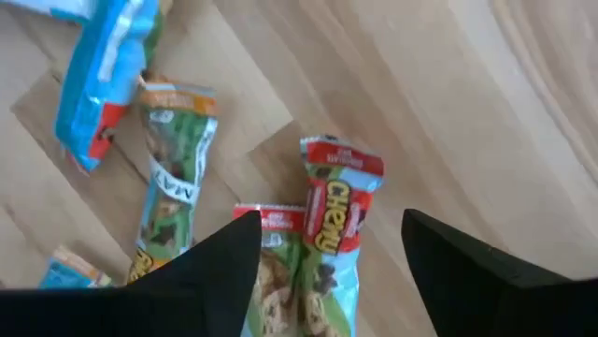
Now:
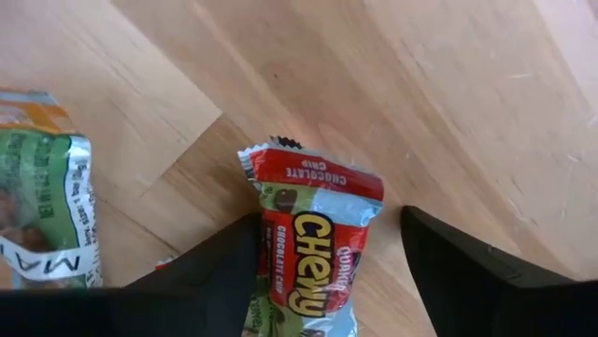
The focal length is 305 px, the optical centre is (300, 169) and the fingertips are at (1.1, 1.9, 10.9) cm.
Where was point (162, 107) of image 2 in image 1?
[259, 112]
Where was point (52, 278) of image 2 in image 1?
[177, 198]
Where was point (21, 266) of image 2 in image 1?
[165, 185]
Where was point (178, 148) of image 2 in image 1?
[262, 137]
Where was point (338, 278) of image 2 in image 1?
[349, 226]
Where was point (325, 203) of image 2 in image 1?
[348, 176]
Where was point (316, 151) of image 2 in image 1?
[347, 143]
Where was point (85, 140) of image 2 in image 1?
[215, 121]
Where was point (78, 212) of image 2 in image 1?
[198, 164]
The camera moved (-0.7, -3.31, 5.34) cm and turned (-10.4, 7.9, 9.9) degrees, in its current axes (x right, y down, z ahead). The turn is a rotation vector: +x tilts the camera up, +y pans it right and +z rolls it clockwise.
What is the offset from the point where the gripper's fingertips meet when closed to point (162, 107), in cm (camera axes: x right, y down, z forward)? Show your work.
Match in image 1: (259, 112)
Lens distortion: small
Corrected for the turn = (259, 112) rotated by (10.4, -7.9, -9.9) degrees = (197, 62)
Disparity in y = 62 - 107 = -45 px
Pixels from centre = 62 - 169 = -107 px
Depth = (focal length · move down - pixels from centre · move ahead) / disparity = (305 · (-3.31) - (-107) · 5.34) / (-45) = (-1009.55 - (-571.38)) / (-45) = -438.17 / (-45) = 9.7 cm
Right of the camera = (x - centre x) · depth / focal length = (162 - 300) · 9.7 / 305 = -4.4 cm
Down from the camera = (y - centre y) · depth / focal length = (107 - 169) · 9.7 / 305 = -2.0 cm
From the fingertips = (right, down, depth) - fingertips = (-4.4, -2.0, 9.7) - (1.1, 1.9, 10.9) = (-5.5, -3.9, -1.2) cm
Would the fingertips close on that exact spot? no
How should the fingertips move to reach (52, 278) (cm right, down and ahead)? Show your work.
Match in image 1: (177, 198)
Lens distortion: small
Corrected for the turn = (177, 198) rotated by (10.4, -7.9, -9.9) degrees = (129, 169)
Disparity in y = 169 - 278 = -109 px
Pixels from centre = 169 - 169 = 0 px
Depth = (focal length · move down - pixels from centre · move ahead) / disparity = (305 · (-3.31) - 0 · 5.34) / (-109) = (-1009.55 - 0) / (-109) = -1009.55 / (-109) = 9.3 cm
Right of the camera ≈ -7.7 cm
Down from the camera ≈ 3.4 cm
From the fingertips = (right, down, depth) - fingertips = (-7.7, 3.4, 9.3) - (1.1, 1.9, 10.9) = (-8.8, 1.5, -1.6) cm
Would the fingertips close on that exact spot? no
